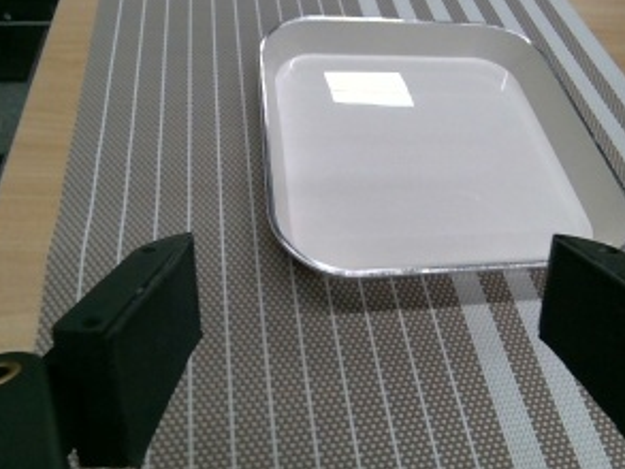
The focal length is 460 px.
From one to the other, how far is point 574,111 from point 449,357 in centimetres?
13.8

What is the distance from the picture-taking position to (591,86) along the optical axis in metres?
0.260

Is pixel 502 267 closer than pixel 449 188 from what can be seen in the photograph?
Yes

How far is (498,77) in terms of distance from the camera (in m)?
0.256

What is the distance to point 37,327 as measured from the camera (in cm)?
16.0

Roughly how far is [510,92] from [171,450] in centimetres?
23.5

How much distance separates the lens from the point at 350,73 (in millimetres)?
246

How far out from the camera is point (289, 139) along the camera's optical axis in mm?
216

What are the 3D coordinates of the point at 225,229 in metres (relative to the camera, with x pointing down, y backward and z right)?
(-0.002, -0.187, -0.035)

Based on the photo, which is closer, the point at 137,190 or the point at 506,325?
the point at 506,325

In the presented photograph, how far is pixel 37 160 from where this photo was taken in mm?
198

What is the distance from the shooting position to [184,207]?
0.191 metres

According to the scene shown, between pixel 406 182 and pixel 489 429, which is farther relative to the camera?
pixel 406 182

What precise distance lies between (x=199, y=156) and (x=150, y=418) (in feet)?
0.481

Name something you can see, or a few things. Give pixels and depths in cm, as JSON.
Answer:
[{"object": "tray", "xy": [431, 139], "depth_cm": 22.4}]

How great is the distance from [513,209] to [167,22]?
206 mm

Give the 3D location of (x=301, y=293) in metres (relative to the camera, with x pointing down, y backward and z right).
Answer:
(0.022, -0.175, -0.004)

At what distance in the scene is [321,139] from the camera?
21.8cm
